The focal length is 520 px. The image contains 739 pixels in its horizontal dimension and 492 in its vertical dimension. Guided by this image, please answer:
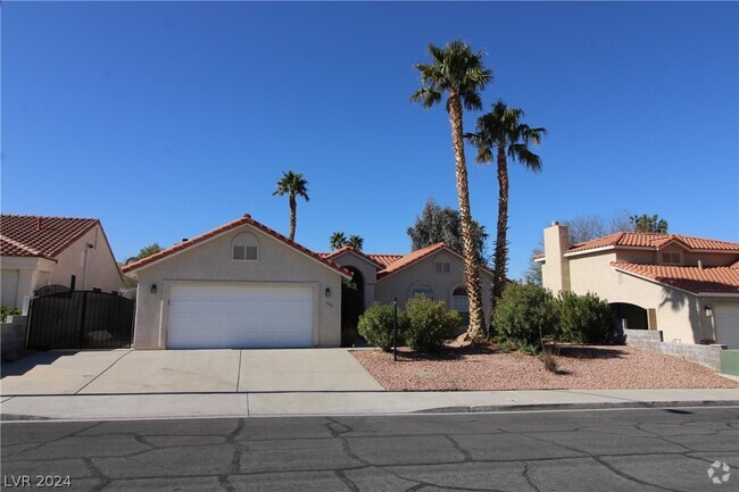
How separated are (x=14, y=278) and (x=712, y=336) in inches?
1032

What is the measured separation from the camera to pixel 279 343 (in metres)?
18.6

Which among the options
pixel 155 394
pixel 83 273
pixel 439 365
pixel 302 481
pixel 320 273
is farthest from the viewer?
pixel 83 273

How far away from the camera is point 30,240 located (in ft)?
66.8

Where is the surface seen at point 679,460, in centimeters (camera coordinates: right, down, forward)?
(418, 290, 704)

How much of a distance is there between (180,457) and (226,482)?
4.30 feet

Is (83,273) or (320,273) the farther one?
(83,273)

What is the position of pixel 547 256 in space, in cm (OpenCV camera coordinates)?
(1025, 59, 3006)

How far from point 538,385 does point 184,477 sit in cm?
1052

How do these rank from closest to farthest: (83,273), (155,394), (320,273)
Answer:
(155,394), (320,273), (83,273)

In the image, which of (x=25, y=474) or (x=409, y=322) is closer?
(x=25, y=474)

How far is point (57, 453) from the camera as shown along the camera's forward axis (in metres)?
6.72

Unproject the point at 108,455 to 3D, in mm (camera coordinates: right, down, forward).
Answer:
(-3356, 2690, 6711)

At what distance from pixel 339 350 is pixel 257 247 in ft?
15.7

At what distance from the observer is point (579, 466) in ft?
21.8

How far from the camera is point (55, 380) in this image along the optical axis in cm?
1250

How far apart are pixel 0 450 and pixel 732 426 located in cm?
1199

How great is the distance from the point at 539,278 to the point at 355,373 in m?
43.7

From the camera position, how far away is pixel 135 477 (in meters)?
5.80

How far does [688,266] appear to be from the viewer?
1054 inches

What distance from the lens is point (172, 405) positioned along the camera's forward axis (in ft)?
34.7

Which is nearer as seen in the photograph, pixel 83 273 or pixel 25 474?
pixel 25 474

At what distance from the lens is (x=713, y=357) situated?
57.6ft
